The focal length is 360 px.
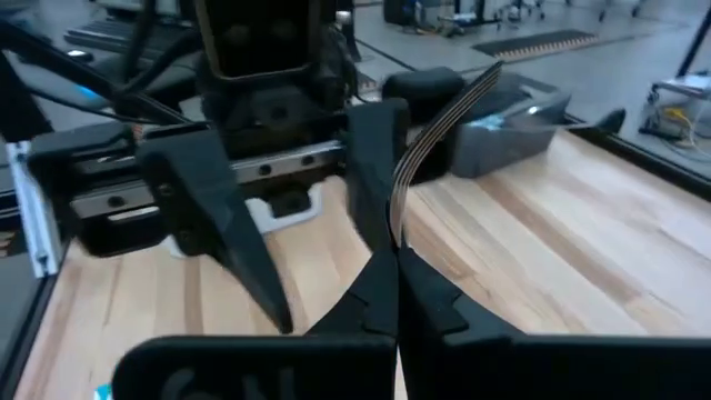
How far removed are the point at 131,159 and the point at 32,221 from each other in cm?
35.9

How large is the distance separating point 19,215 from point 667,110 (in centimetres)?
331.2

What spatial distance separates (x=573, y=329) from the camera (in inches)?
12.17

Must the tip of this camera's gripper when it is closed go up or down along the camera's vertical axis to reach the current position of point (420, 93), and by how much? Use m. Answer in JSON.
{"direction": "up", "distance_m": 0.070}

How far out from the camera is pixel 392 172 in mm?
144

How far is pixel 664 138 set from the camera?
7.268ft

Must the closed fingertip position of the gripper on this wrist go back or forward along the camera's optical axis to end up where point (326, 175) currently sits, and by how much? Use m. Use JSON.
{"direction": "forward", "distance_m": 0.074}

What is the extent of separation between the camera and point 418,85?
172mm

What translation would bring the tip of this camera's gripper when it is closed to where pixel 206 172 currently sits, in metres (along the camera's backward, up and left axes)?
(-0.023, 0.029, 0.068)

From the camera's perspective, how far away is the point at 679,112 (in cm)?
244.0

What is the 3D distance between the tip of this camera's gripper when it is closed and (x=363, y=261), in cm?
27.9

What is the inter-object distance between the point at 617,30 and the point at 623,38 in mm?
307

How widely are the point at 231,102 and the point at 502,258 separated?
0.319m

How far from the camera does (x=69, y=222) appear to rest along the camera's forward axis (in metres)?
0.137

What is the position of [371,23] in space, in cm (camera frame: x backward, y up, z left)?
(-484.0, 239.8, -12.7)

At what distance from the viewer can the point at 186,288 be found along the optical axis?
1.194 ft

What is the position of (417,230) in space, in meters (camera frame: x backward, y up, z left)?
(-0.420, -0.033, -0.064)

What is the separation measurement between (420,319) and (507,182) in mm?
457

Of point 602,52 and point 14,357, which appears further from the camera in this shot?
point 602,52

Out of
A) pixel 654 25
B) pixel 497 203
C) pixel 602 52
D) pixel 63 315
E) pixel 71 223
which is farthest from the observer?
pixel 654 25

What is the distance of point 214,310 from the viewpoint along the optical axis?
13.40 inches

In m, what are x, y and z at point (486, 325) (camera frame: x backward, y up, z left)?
(-0.062, -0.021, -0.021)

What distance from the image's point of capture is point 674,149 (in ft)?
6.916

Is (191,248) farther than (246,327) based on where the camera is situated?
No

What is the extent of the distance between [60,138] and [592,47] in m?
4.761

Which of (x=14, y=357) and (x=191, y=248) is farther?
(x=14, y=357)

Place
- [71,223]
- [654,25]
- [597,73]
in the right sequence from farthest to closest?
[654,25], [597,73], [71,223]
